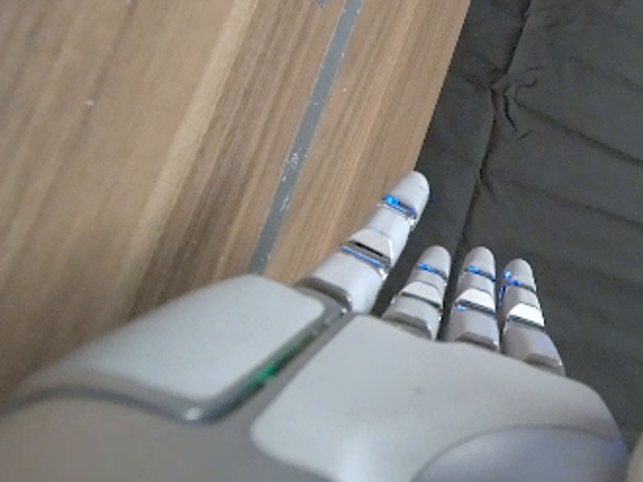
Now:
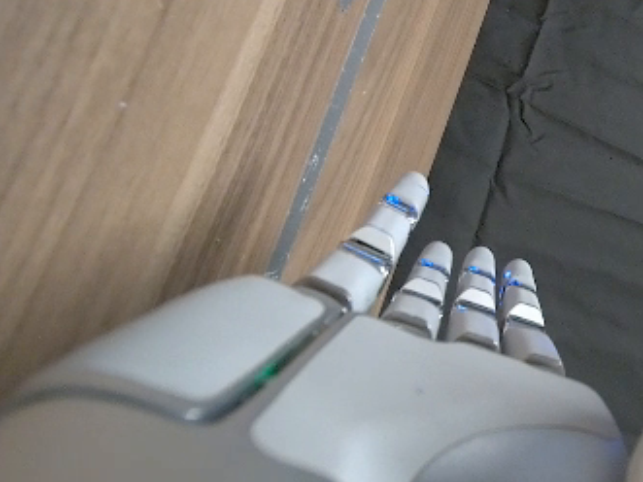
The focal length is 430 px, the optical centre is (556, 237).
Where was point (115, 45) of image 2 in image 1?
[80, 41]
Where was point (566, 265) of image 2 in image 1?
[553, 261]
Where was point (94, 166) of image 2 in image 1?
[60, 167]
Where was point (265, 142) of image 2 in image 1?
[242, 141]
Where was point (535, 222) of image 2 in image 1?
[521, 219]
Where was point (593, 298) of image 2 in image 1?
[581, 294]
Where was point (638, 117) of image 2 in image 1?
[623, 113]
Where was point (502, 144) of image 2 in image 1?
[487, 141]
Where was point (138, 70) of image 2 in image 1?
[106, 68]
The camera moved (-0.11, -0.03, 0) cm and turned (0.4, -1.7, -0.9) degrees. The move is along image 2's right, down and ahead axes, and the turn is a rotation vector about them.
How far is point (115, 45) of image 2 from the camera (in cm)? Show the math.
Same point in image 1: (80, 41)
Lens distortion: small, but non-square pixels can throw off triangulation
Estimated depth ≈ 11.9 cm
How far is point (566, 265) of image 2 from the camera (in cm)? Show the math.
Same point in image 1: (553, 261)
Lens distortion: small
Without the rotation = (553, 261) rotated by (-0.4, 1.7, 0.9) degrees = (565, 264)
Disparity in x = 565 - 566 = -1 px, too small to triangulate
Estimated depth ≈ 64.2 cm
